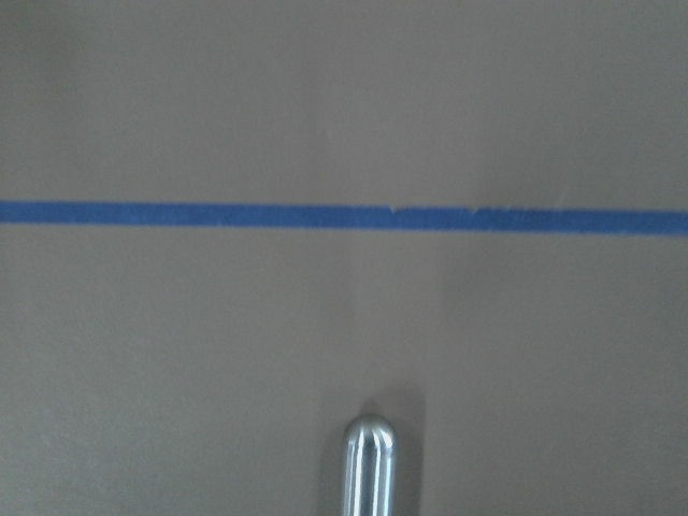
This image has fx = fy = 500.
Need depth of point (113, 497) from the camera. 0.249 meters
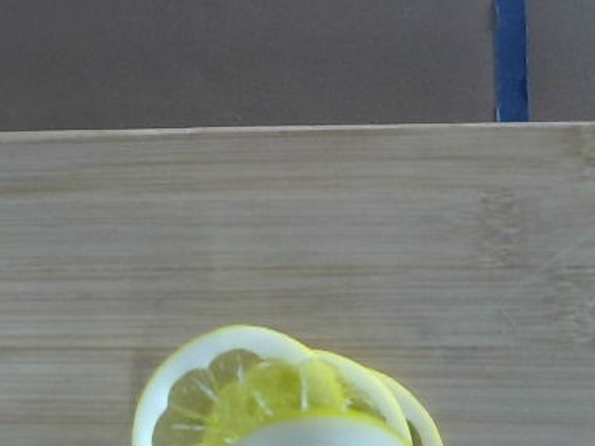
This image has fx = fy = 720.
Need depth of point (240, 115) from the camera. 0.238 meters
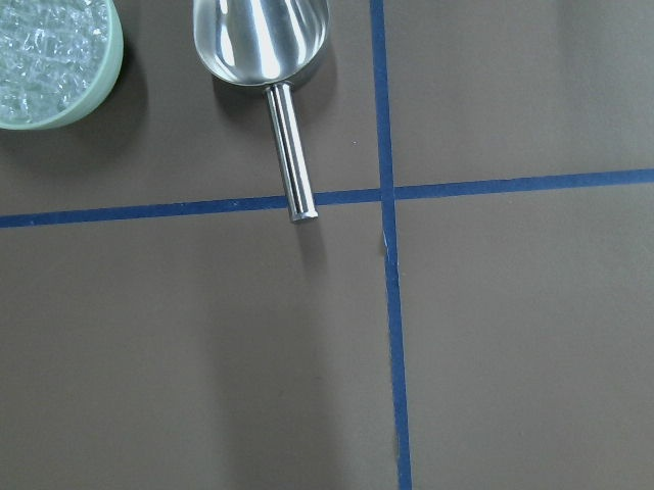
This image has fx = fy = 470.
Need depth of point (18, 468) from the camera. 0.387 meters
